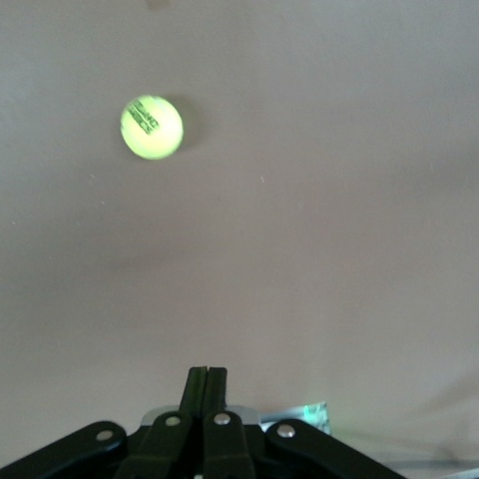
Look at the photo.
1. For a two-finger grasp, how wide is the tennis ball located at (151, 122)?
6.6cm
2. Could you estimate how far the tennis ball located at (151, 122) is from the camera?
40.9cm
